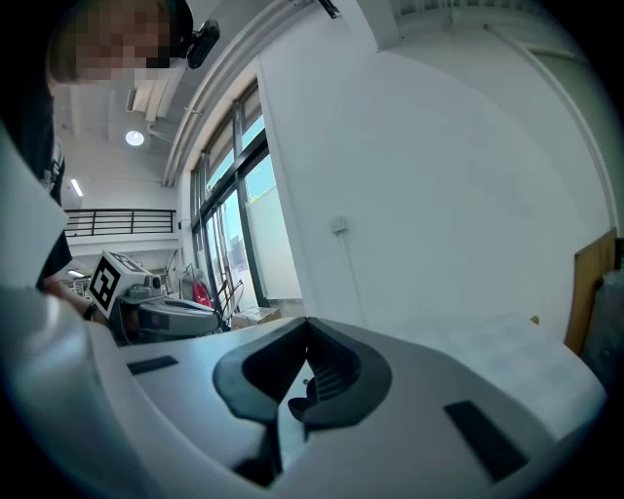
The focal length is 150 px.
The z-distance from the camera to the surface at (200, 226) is 2.8 m.
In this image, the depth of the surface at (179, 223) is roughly 3.1 m.
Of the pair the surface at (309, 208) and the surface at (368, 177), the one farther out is the surface at (309, 208).
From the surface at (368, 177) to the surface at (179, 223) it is 4.5 m.
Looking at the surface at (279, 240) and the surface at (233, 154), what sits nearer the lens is the surface at (279, 240).
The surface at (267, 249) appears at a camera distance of 1.6 m.
